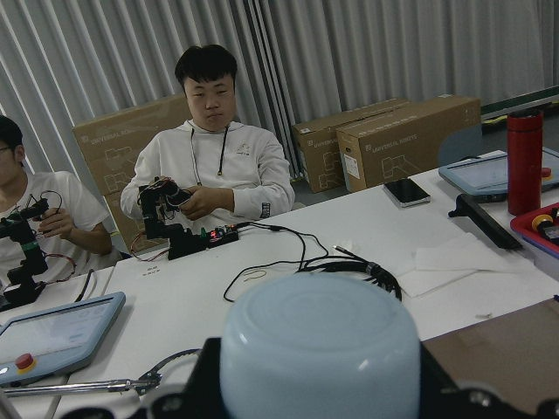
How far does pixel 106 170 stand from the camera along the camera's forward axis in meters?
2.73

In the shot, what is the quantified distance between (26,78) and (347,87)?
7.868 ft

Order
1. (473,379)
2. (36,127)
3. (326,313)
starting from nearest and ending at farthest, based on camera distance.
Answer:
(326,313)
(473,379)
(36,127)

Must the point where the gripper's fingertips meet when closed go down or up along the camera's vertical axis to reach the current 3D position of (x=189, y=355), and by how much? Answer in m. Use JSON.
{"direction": "down", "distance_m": 0.206}

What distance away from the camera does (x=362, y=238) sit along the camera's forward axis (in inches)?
37.58

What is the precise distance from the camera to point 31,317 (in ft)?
3.05

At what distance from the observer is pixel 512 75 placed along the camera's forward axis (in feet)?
11.54

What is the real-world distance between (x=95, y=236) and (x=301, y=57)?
2.29 metres

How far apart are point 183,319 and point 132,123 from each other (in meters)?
2.16

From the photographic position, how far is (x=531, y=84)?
3566 mm

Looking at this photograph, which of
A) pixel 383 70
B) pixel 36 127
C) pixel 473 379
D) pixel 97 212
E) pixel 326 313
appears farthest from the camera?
pixel 383 70

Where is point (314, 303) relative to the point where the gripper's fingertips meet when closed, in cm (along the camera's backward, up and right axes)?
(3.9, 3.0, -0.2)

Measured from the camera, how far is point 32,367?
751 millimetres

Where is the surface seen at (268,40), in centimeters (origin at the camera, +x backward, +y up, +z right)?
(-305.3, 127.1, -9.6)

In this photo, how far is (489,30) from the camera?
10.974 ft

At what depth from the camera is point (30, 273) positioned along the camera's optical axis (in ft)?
3.55

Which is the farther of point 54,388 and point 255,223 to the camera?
point 255,223

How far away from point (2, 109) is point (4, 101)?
6.2cm

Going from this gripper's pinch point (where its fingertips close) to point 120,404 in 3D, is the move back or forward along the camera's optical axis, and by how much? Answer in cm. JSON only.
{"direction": "forward", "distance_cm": 50.1}

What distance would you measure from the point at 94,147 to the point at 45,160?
696mm

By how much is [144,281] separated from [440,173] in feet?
2.76

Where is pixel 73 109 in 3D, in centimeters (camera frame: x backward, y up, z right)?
(-298.5, 73.7, -152.7)

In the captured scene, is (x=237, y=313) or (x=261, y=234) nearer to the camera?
(x=237, y=313)

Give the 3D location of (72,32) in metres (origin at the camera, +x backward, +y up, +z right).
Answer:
(-2.853, 1.249, -1.476)

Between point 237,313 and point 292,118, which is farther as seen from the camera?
point 292,118

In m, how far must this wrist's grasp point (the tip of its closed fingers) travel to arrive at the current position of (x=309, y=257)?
0.78

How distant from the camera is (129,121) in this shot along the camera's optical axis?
2.68 metres
